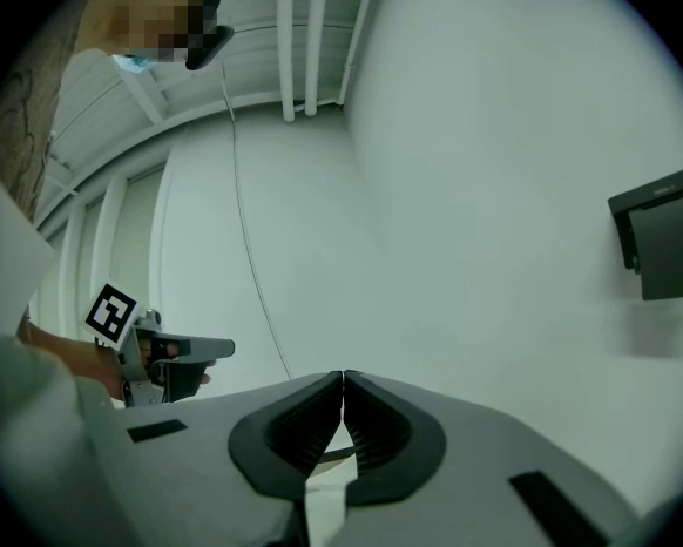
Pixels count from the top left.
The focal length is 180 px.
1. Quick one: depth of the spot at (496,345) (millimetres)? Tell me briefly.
The depth of the spot at (496,345) is 373 millimetres.
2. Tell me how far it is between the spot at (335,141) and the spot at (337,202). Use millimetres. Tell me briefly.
Taking depth into account, the spot at (335,141) and the spot at (337,202) are 601 millimetres apart.
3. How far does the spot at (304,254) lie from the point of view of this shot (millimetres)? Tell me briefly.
From the lens, the spot at (304,254) is about 1047 millimetres away.
